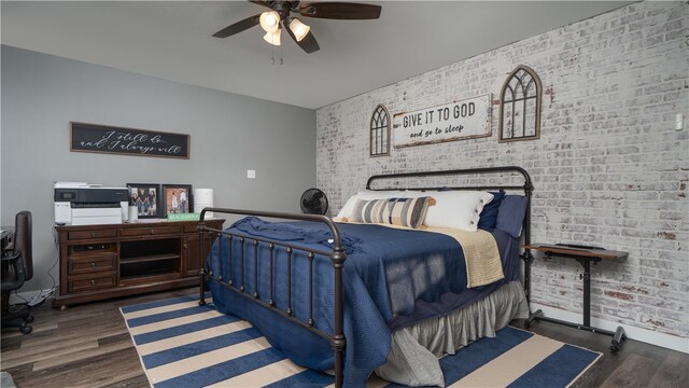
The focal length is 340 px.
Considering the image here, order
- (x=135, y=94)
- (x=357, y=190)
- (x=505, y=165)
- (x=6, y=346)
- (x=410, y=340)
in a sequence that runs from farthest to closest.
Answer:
(x=357, y=190) → (x=135, y=94) → (x=505, y=165) → (x=6, y=346) → (x=410, y=340)

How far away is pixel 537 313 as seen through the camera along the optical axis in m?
2.85

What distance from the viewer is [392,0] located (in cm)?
242

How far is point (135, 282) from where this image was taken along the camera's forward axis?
343 centimetres

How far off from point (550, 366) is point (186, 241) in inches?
136

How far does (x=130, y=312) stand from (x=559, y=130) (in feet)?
12.9

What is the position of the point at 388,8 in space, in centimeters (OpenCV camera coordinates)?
(32, -137, 252)

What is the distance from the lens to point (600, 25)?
262 cm

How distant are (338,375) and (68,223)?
2.98m

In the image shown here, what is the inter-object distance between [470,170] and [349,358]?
2.42 metres

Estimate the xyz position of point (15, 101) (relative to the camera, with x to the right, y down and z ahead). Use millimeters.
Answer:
(-3089, -865, 3215)

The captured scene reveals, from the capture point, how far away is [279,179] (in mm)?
5082

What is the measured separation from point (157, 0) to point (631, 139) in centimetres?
353

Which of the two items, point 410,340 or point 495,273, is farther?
point 495,273

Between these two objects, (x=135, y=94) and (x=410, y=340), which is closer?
(x=410, y=340)

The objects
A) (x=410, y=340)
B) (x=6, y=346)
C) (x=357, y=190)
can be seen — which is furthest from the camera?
(x=357, y=190)

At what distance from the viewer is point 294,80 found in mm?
4094

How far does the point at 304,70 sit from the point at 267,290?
2.50 m

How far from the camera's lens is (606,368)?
80.4 inches

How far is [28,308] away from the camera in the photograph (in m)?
2.84

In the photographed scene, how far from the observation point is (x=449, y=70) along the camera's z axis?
144 inches

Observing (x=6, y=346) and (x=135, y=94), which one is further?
(x=135, y=94)

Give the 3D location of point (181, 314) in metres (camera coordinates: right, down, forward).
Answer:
(-1.38, 1.01, 2.89)
